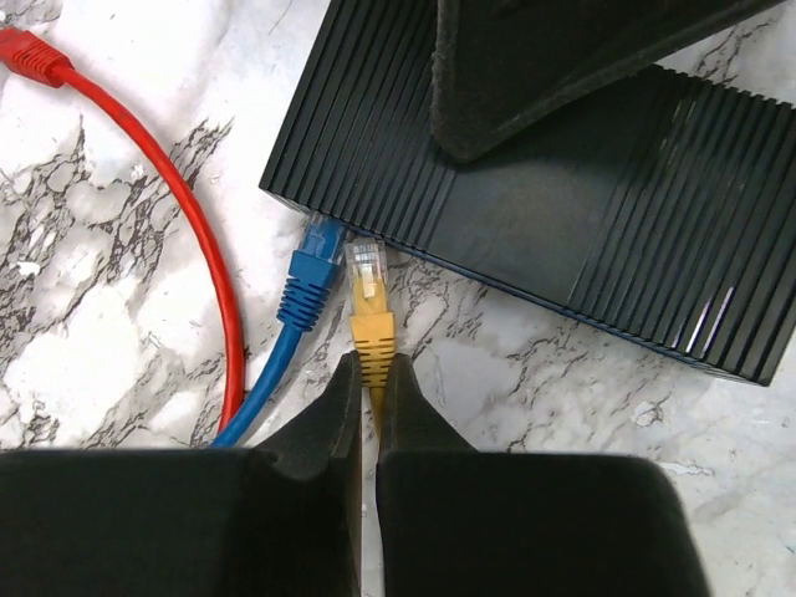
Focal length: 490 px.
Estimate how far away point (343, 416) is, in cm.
9.6
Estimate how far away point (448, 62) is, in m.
0.099
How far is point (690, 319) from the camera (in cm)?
11.8
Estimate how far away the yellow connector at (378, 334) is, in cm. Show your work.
True size ~ 1.2 cm
Endpoints: (353, 337), (394, 333)
Size in the image = sqrt((394 - 353)**2 + (337 - 333)**2) = 41 px
Depth = focal length * true size / size in the image = 490 * 1.2 / 41 = 14.3 cm
